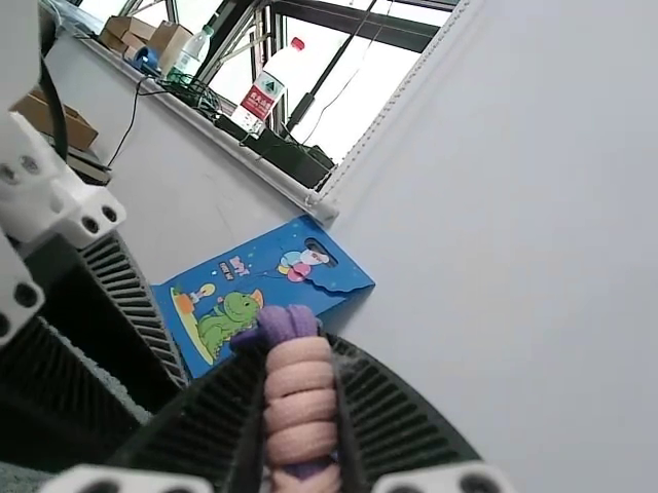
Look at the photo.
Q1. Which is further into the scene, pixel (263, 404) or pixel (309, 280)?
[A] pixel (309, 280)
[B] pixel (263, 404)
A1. [A]

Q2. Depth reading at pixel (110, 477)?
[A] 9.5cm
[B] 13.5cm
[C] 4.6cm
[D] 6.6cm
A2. [D]

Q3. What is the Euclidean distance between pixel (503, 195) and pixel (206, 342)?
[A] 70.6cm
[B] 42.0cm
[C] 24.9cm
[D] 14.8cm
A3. [B]

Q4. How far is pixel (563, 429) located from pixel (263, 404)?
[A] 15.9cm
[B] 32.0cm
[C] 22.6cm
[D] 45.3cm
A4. [D]

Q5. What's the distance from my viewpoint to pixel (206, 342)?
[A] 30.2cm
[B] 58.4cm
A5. [B]

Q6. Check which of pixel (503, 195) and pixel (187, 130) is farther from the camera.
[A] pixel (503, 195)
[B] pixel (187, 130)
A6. [B]

